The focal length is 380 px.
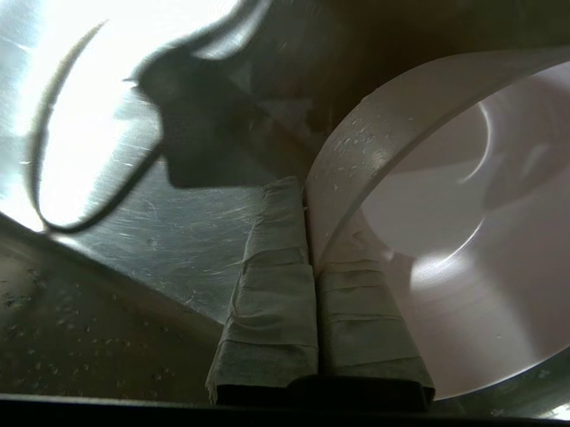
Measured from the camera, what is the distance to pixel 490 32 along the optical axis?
0.148 m

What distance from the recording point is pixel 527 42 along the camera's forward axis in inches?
5.96

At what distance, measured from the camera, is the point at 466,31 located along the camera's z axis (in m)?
0.148

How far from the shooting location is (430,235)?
195mm

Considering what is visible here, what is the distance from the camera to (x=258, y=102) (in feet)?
0.502

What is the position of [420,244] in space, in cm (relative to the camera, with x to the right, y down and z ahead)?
(6.8, 1.6, 19.6)

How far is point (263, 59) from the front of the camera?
145mm

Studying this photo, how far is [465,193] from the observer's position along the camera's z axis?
0.187 m

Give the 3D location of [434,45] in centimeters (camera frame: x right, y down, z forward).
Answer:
(5.8, -6.5, 15.0)

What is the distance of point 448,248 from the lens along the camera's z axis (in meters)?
0.198

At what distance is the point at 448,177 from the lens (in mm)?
184
